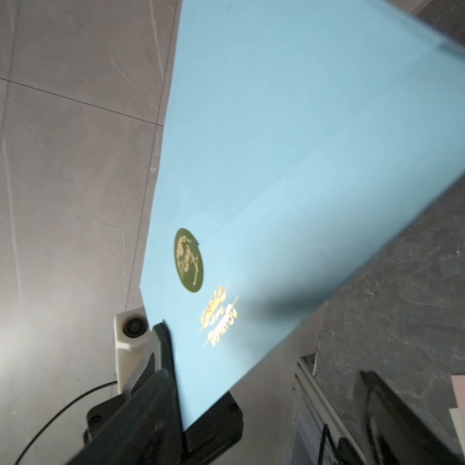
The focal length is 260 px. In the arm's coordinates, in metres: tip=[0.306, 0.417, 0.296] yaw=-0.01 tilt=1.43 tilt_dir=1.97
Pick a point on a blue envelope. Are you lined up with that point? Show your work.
Blue envelope: at (332, 113)
Going straight down, the gripper lands at: (270, 381)
Offset right in the picture ≈ 0.078 m
Offset up in the picture ≈ 0.032 m
Picture right, in the arm's axes = (cos(yaw), sin(yaw)) = (cos(-0.01), sin(-0.01)) = (1.000, -0.010)
Picture up, in the arm's axes = (-sin(yaw), cos(yaw)) = (0.010, 1.000)
Move = offset right × picture right + offset up × picture up = 0.078 × (1.000, -0.010) + 0.032 × (0.010, 1.000) = (0.078, 0.031) m
New position = tip + move = (0.306, 0.417) + (0.078, 0.031) = (0.384, 0.448) m
Length of the move = √(0.078² + 0.031²) = 0.084 m
Lined up (within 0.02 m)? 0.084 ≥ 0.02, so no
